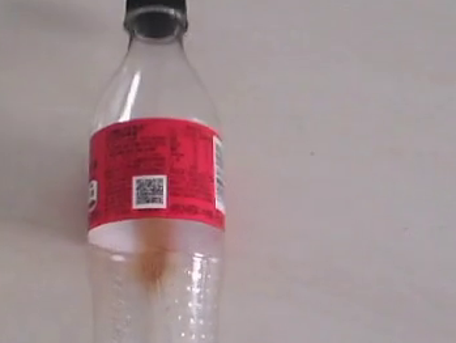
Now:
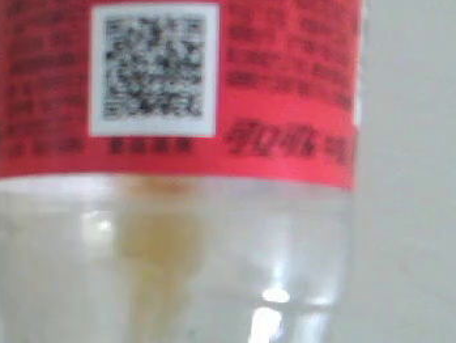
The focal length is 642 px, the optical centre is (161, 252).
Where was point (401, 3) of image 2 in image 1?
[258, 141]
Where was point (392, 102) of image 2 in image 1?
[260, 186]
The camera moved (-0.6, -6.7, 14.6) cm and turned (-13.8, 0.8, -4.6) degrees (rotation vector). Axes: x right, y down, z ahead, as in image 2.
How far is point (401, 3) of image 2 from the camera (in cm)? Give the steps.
In image 1: (258, 141)
Lens distortion: small
With the camera's turn undone = (258, 141) rotated by (13.8, -0.8, 4.6) degrees = (271, -19)
Parallax in x = 271 − 401 = -130 px
Pixels from centre = 271 − 161 = 110 px
Depth = (focal length × move right − pixels from centre × move ahead) / parallax = (642 × (-0.6) − 110 × 14.6) / (-130) = (-385.2 − 1606) / (-130) = -1991.2 / (-130) = 15.3 cm
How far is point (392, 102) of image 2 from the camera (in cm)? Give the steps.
In image 1: (260, 186)
Lens distortion: small
With the camera's turn undone = (260, 186) rotated by (13.8, -0.8, 4.6) degrees = (268, 32)
Parallax in x = 268 − 392 = -124 px
Pixels from centre = 268 − 161 = 107 px
Depth = (focal length × move right − pixels from centre × move ahead) / parallax = (642 × (-0.6) − 107 × 14.6) / (-124) = (-385.2 − 1562.2) / (-124) = -1947.4 / (-124) = 15.7 cm
